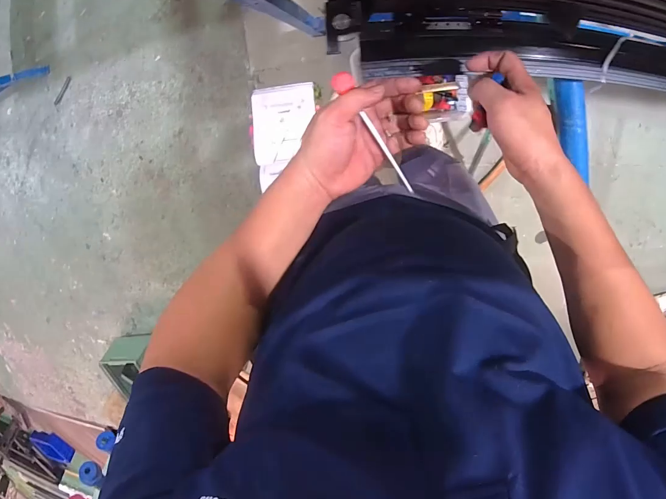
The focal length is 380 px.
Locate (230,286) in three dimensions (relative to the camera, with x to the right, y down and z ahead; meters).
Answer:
(-0.093, 0.033, 0.329)

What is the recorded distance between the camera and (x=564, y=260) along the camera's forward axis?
0.31m

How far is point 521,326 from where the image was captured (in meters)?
0.25

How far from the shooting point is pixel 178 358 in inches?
12.01

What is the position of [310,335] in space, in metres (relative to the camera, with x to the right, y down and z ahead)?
(-0.017, 0.064, 0.273)

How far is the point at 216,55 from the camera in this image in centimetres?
113.0

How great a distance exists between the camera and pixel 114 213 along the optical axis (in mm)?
1491

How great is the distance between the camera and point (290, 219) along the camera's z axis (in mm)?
361

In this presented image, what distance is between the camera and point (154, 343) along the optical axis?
313 mm

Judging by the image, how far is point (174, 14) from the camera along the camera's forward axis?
3.481ft

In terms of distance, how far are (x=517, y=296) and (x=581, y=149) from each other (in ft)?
1.26

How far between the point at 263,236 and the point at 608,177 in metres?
1.47

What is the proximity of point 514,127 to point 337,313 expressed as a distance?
0.21 m

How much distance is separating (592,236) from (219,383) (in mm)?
369

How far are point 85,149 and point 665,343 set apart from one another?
1.83 m

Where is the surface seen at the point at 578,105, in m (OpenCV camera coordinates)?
(0.372, -0.231, 0.459)

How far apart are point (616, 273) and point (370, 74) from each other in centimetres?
35.9

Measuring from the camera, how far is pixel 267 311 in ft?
1.16
